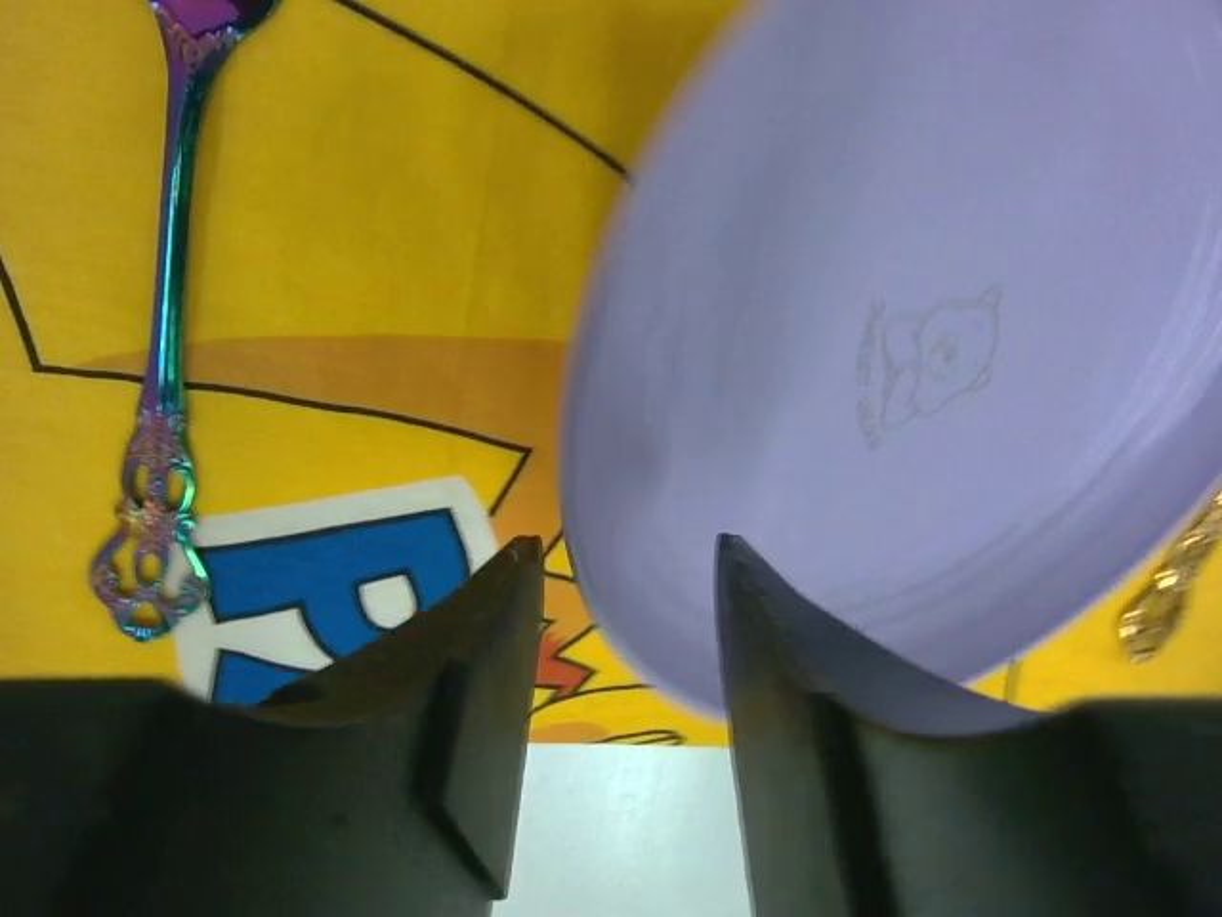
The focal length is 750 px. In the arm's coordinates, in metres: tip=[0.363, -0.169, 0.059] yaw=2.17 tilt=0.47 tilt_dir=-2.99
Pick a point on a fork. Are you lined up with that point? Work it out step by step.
Fork: at (168, 287)
Where the gripper would land: (606, 506)
Offset right in the image ≈ -0.086 m
Offset up in the image ≈ 0.050 m
Image right, in the arm's axes = (cos(yaw), sin(yaw)) = (cos(2.17), sin(2.17)) = (-0.564, 0.826)
Image up, in the arm's axes = (-sin(yaw), cos(yaw)) = (-0.826, -0.564)
Move = offset right · image right + offset up · image up = -0.086 · (-0.564, 0.826) + 0.050 · (-0.826, -0.564) = (0.007, -0.099) m
New position = tip + move = (0.363, -0.169) + (0.007, -0.099) = (0.370, -0.268) m
Distance to move = √(0.007² + (-0.099)²) = 0.099 m
Lined up (within 0.02 m)? 0.099 ≥ 0.02, so no
